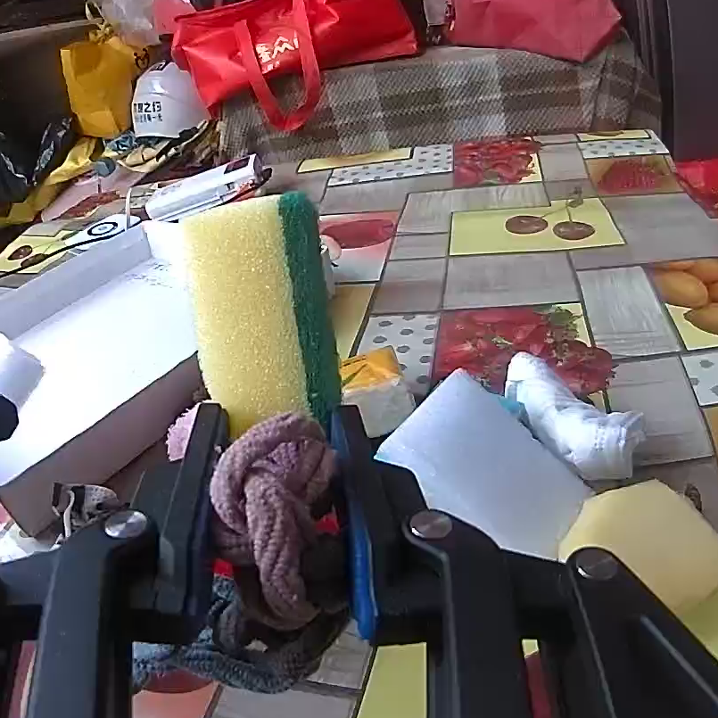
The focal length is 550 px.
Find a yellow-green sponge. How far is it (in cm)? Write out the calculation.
Location: (262, 299)
Opposite edges: (195, 326), (328, 306)
Apparent size = sqrt((328 - 195)^2 + (326 - 306)^2) = 134 px
Real size: about 2.8 cm
Depth = focal length * real size / apparent size = 550 * 2.8 / 134 = 11.5 cm
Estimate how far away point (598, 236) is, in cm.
42.0
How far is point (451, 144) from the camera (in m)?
0.676
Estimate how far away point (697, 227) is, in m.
0.383
